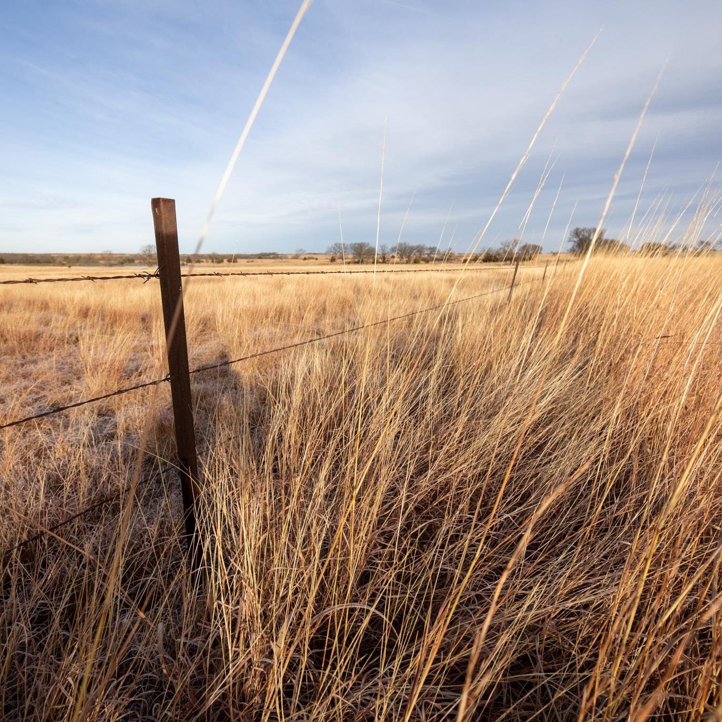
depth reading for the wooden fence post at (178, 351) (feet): 5.8
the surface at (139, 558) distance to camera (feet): 6.1
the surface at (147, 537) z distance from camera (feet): 6.3
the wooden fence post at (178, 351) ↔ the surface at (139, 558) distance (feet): 2.6
